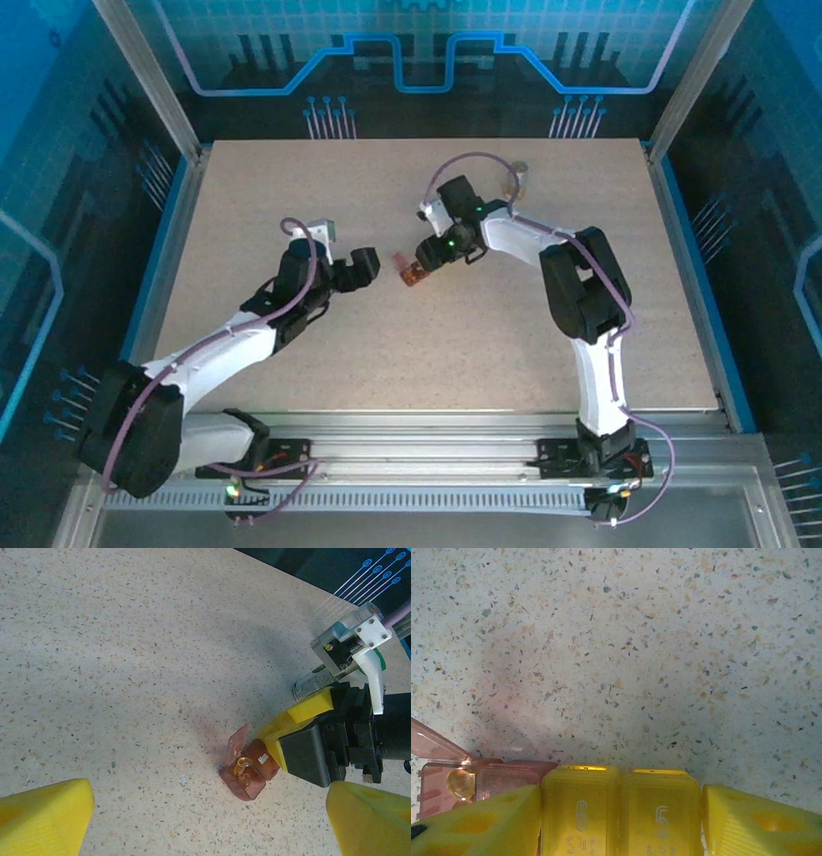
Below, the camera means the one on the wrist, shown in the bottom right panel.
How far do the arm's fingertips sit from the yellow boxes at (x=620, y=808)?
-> 0.005 m.
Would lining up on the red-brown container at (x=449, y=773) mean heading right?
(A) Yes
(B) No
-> B
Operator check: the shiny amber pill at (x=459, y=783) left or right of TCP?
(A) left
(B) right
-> A
